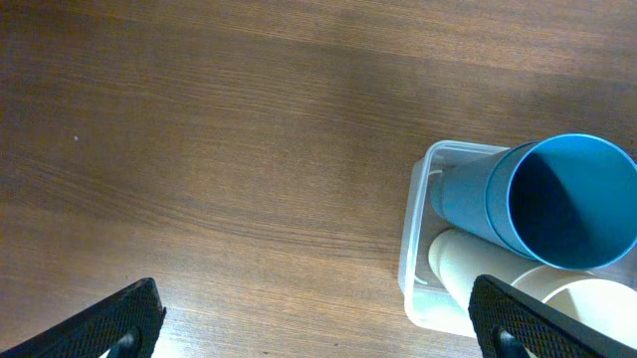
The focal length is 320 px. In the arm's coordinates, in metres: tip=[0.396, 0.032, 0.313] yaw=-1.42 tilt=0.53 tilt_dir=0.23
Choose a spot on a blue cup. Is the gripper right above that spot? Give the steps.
Blue cup: at (542, 198)
Spot straight below the gripper: (328, 224)
Gap right in the image ≈ 0.195 m
Gap up in the image ≈ 0.033 m
Image right, in the arm's axes = (cos(yaw), sin(yaw)) = (cos(-1.42), sin(-1.42)) = (0.150, -0.989)
Image up, in the arm's axes = (-sin(yaw), cos(yaw)) = (0.989, 0.150)
Move = gap right * image right + gap up * image up = 0.195 * (0.150, -0.989) + 0.033 * (0.989, 0.150) = (0.062, -0.188) m
Target = tip + move = (0.396, 0.032) + (0.062, -0.188) = (0.458, -0.156) m
Distance to move = sqrt(0.062^2 + (-0.188)^2) = 0.198 m
Lined up (within 0.02 m)? 0.198 >= 0.02, so no
